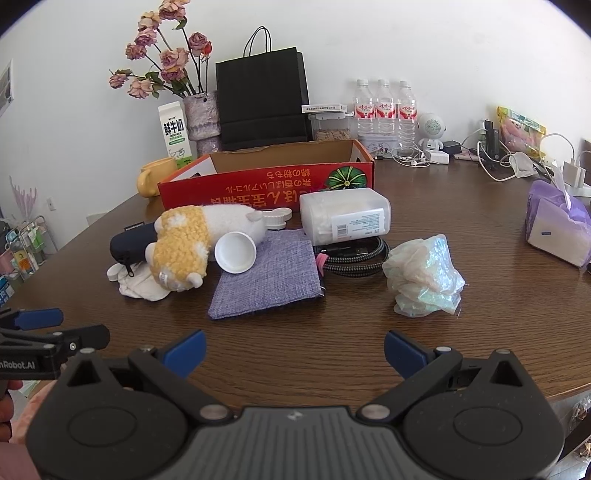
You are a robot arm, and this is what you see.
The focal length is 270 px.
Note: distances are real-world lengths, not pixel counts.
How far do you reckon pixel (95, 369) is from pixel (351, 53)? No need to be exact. Around 0.89 m.
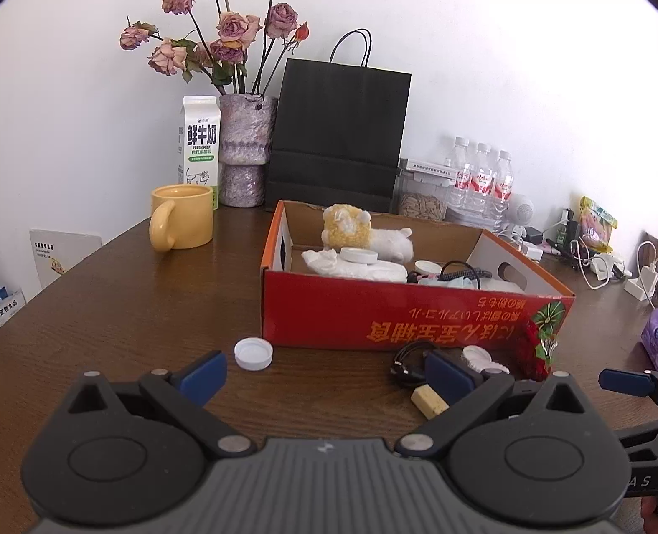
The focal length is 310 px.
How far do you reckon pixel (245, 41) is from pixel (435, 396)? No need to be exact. Around 0.58 m.
